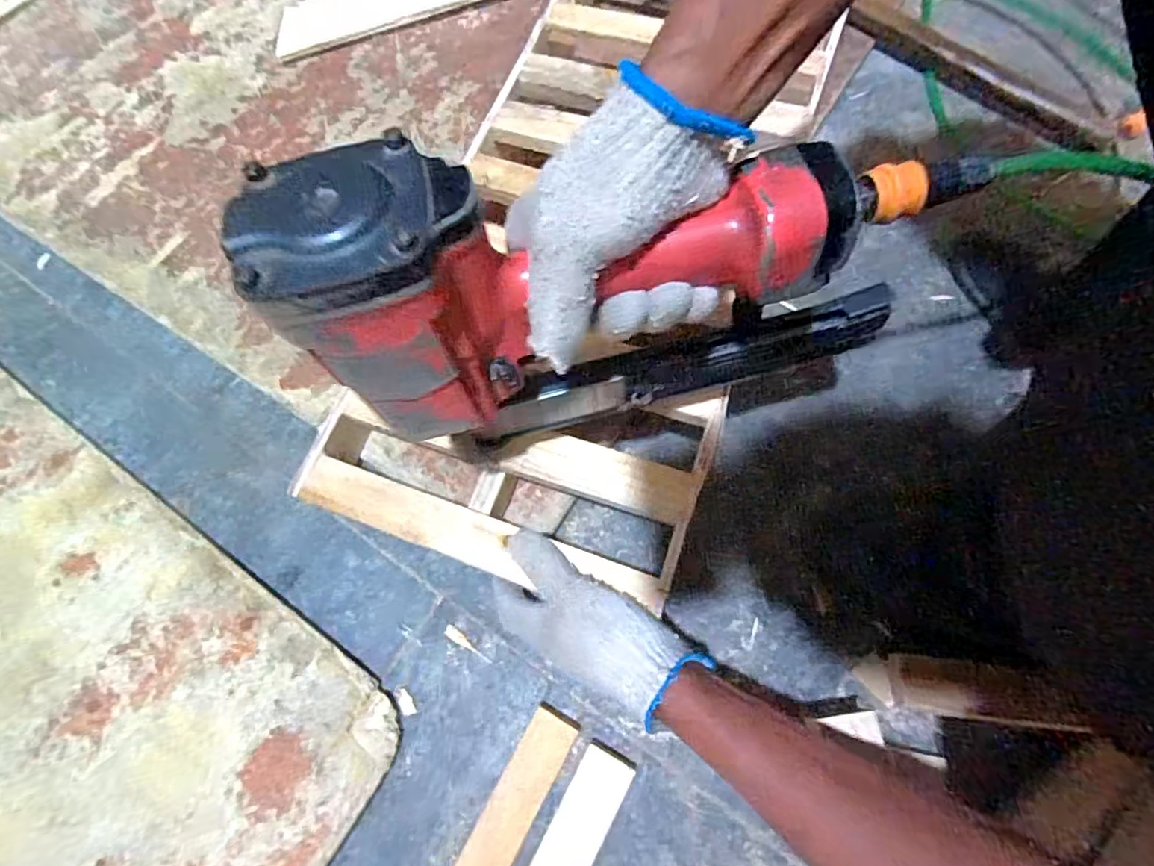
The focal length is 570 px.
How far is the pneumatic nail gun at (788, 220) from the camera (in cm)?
30.2
